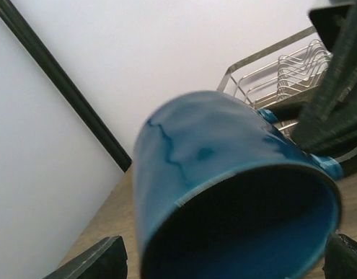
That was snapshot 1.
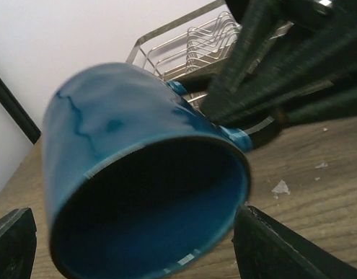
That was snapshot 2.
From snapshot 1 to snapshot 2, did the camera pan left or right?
Right.
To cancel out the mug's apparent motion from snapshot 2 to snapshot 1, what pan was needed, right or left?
Right.
